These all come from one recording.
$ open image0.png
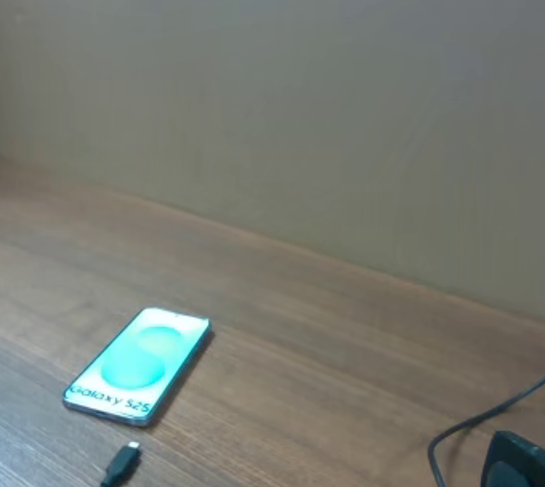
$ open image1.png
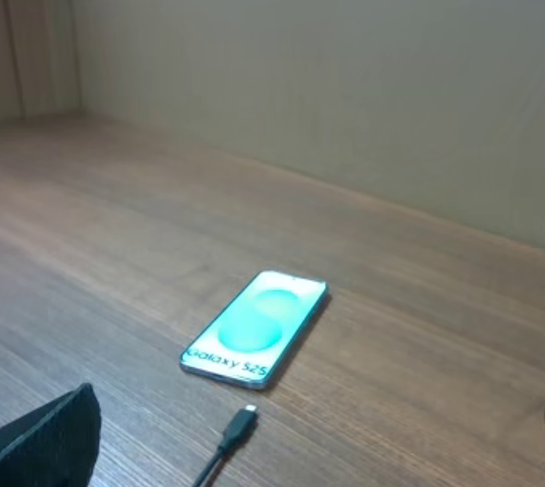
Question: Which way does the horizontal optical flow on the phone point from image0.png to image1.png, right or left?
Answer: right

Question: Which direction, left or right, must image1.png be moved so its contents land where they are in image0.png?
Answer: left

